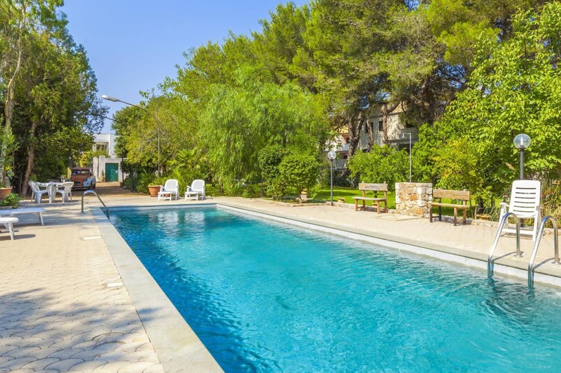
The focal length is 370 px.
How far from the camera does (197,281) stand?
21.6ft

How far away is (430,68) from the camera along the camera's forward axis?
17.5 meters

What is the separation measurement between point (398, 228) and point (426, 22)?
12.0 metres

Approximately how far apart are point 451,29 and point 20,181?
83.3ft

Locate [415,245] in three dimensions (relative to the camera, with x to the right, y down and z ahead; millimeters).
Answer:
(2818, 1228, 7640)

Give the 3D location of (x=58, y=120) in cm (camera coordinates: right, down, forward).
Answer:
(-1351, -407, 2330)

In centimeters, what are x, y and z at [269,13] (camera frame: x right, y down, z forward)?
(-74, -1274, 2707)

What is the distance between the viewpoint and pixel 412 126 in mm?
30054

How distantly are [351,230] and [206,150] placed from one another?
14826 mm

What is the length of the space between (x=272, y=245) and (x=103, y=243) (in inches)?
148

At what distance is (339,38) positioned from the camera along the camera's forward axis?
21693mm

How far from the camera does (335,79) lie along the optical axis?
72.3 feet

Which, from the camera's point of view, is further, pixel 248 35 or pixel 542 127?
pixel 248 35

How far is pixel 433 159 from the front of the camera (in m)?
12.3

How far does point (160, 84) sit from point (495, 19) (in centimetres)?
2166

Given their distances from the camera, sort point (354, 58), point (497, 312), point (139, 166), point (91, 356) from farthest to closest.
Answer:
point (139, 166), point (354, 58), point (497, 312), point (91, 356)

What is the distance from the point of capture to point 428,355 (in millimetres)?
3873

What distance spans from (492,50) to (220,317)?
10758mm

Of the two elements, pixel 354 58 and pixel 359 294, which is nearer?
pixel 359 294

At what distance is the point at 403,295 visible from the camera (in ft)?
18.2

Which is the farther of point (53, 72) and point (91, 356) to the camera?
point (53, 72)

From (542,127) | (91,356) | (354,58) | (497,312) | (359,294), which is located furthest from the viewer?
(354,58)

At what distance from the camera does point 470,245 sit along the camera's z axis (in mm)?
7459
